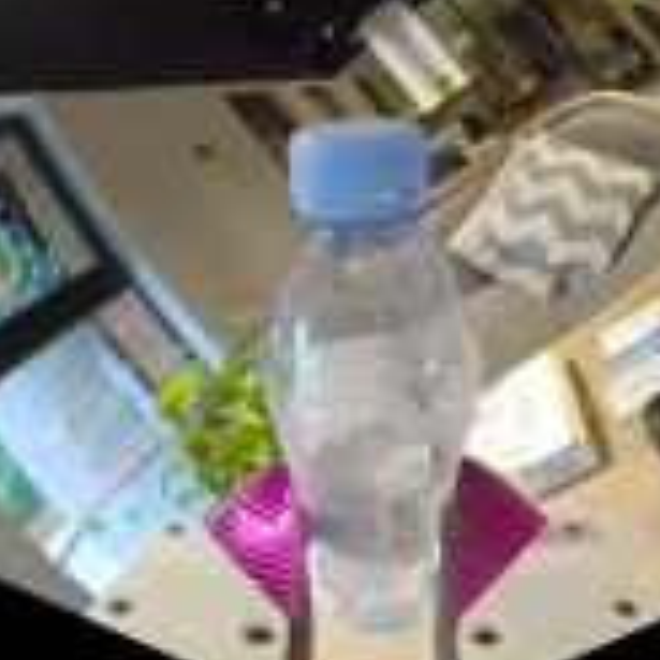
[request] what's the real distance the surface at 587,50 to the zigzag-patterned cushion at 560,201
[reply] ~5.59 m.
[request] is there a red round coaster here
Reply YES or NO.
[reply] NO.
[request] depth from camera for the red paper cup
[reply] No red paper cup in view.
